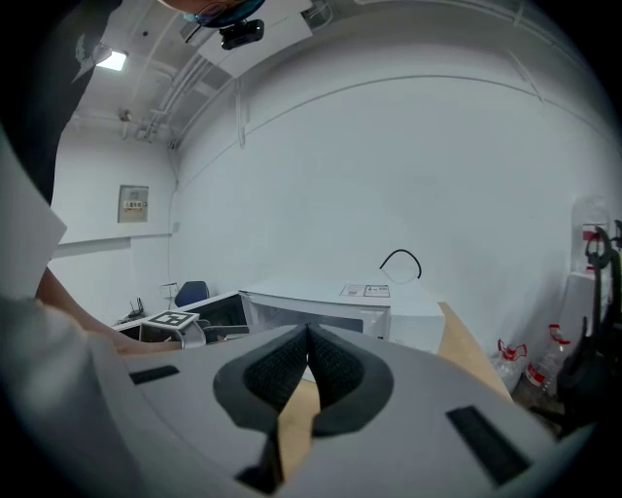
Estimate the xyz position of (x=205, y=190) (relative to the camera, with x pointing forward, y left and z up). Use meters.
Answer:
(1.290, 1.099, 0.623)

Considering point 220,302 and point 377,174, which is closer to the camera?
point 220,302

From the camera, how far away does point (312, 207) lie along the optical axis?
2.664 feet

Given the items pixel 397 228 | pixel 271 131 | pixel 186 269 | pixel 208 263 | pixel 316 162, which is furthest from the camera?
pixel 186 269

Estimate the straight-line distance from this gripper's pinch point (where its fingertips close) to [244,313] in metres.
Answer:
0.293

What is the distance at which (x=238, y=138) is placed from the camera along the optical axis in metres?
1.026

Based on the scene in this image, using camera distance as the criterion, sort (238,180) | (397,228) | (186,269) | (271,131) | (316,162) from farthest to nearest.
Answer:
(186,269)
(238,180)
(271,131)
(316,162)
(397,228)

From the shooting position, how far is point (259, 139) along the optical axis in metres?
0.944

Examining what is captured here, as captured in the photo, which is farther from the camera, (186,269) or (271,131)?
(186,269)

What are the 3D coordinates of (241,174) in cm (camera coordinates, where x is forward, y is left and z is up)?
(104.0, 55.0, 60.0)

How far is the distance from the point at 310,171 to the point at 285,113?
573 millimetres

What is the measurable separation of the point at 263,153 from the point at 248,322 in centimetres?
108.5

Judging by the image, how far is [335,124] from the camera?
703 millimetres

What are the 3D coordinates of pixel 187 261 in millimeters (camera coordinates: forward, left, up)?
(1597, 1620, -156)

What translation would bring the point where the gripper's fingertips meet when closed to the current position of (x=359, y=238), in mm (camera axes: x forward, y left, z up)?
(612, -255, 106)

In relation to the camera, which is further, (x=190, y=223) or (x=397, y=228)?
(x=190, y=223)

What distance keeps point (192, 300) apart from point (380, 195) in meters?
1.669

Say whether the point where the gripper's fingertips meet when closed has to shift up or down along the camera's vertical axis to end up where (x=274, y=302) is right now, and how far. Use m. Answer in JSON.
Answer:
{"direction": "down", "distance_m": 0.060}

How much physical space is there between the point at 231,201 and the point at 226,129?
833 mm

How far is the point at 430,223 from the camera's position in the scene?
566 millimetres

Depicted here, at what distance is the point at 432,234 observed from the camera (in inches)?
22.20

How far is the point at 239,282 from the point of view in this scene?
3.744 ft

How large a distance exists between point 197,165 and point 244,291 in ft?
6.346

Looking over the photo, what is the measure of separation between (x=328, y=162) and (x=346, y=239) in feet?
1.447

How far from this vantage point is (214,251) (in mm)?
1267

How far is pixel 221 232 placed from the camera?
3.923 ft

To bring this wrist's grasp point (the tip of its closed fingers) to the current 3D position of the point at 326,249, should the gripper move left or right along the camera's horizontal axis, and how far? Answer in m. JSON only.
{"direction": "right", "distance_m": 0.095}
